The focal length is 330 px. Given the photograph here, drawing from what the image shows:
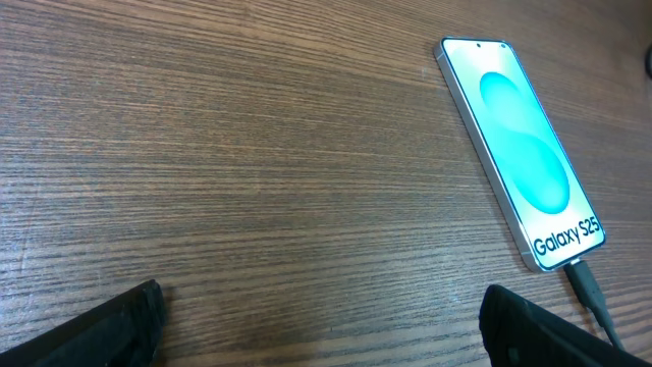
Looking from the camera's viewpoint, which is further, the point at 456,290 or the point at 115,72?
the point at 456,290

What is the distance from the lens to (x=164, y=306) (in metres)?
0.096

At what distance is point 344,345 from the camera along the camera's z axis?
121 millimetres

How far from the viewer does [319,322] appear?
0.392ft

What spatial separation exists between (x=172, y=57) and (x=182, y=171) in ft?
0.162

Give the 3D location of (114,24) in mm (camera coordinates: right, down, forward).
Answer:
(-82, -62, 126)

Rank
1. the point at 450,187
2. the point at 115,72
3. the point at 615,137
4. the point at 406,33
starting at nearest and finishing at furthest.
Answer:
the point at 115,72 < the point at 450,187 < the point at 406,33 < the point at 615,137

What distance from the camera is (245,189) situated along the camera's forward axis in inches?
4.94

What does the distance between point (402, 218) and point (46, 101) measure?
141 millimetres

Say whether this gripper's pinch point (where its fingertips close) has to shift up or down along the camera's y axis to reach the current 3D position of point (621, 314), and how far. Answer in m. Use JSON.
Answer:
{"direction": "down", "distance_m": 0.043}

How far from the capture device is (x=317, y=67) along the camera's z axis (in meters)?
0.161

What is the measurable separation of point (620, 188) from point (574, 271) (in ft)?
0.371

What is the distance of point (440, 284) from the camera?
0.481 ft

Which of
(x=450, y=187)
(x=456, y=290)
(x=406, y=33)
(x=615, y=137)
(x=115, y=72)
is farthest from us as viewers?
(x=615, y=137)

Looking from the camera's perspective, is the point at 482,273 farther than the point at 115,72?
Yes

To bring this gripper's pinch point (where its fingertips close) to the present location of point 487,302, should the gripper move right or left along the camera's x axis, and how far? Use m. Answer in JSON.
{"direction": "right", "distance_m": 0.047}

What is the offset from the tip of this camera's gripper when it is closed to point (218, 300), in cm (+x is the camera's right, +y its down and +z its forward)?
(-3.5, 0.4, 1.3)

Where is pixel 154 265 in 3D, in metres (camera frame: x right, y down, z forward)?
(-0.055, 0.026, 0.105)

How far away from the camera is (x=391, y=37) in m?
0.193

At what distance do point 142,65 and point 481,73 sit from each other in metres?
0.185

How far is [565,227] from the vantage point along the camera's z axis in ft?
0.603

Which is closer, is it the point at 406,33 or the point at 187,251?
the point at 187,251

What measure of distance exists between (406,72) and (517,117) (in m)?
0.077

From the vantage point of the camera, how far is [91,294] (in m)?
0.096

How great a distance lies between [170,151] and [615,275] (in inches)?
10.21

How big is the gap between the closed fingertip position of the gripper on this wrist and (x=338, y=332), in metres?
0.034

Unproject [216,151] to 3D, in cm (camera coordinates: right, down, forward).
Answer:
(-4.2, -1.3, 12.6)
